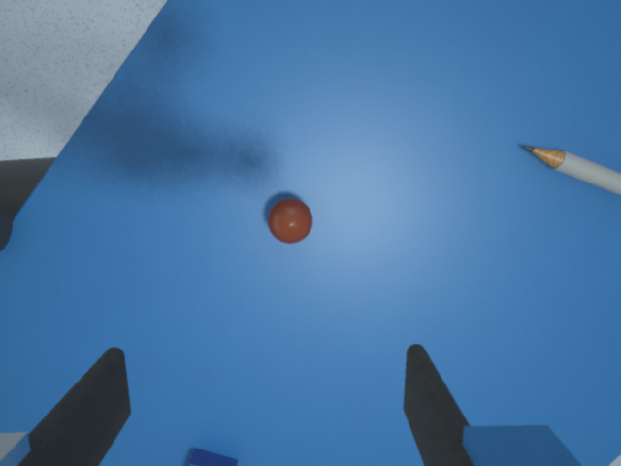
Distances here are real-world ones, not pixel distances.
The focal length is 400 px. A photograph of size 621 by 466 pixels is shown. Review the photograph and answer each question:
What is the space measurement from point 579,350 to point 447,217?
8.12 inches

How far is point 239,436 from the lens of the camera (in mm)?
416

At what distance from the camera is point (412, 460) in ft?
1.424

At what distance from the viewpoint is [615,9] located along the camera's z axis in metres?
0.344

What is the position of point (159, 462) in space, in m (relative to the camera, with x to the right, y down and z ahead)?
(-0.157, 0.239, 0.418)

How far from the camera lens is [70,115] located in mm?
1197

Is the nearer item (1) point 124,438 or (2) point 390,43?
(2) point 390,43

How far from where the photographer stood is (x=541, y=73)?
0.353 meters

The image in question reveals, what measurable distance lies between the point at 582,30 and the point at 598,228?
0.592 feet

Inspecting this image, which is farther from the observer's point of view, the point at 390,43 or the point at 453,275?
the point at 453,275

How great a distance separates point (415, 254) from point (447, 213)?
4.9 centimetres

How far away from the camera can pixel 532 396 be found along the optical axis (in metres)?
0.425

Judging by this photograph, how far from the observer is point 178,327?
1.267ft

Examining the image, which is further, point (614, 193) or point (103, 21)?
point (103, 21)

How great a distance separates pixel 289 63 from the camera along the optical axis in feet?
1.114

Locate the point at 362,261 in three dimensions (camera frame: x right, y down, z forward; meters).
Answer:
(0.049, 0.027, 0.382)

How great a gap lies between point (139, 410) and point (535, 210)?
0.434 meters
